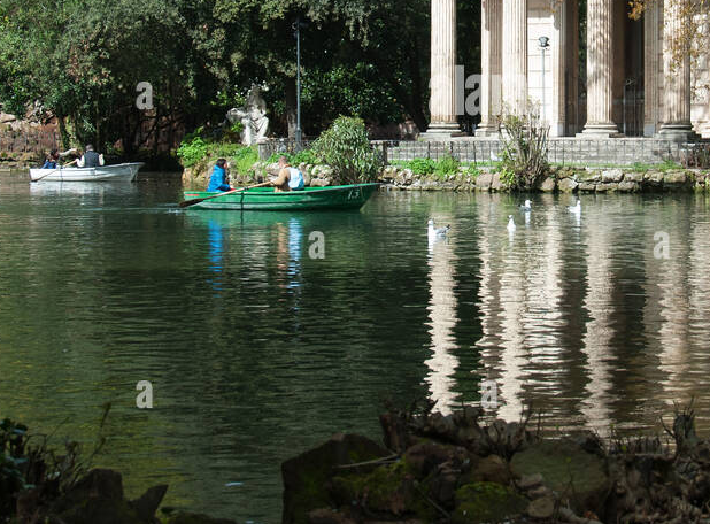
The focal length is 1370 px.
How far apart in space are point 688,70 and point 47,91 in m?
26.1

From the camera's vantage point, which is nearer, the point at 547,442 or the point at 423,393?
the point at 547,442

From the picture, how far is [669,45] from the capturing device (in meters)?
38.2

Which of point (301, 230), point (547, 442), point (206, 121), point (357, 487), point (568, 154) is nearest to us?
point (357, 487)

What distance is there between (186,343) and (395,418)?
7.60m

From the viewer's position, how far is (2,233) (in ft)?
100

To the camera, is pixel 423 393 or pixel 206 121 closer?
pixel 423 393

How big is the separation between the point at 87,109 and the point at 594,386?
47063 mm

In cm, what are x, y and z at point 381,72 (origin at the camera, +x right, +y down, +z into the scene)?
(115, -820, 5930)

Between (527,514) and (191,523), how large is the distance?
1870 mm

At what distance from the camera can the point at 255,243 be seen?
28.4m

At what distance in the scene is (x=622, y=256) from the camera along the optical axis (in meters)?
24.4

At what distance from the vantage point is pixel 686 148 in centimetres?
4665

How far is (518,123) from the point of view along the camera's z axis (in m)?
44.0

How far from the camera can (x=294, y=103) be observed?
58279mm

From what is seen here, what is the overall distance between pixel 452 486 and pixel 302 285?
13335 millimetres

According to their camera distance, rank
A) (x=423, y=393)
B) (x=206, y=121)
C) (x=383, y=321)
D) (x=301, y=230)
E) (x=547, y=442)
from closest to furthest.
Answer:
1. (x=547, y=442)
2. (x=423, y=393)
3. (x=383, y=321)
4. (x=301, y=230)
5. (x=206, y=121)

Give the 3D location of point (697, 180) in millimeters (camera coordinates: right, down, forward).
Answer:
(10987, -2562, 43157)

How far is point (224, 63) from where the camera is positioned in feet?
183

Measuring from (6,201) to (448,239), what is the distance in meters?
18.2

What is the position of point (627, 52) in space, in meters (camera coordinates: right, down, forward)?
(13.51, -10.37, 66.62)

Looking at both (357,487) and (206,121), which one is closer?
(357,487)

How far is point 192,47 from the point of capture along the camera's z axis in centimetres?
5625
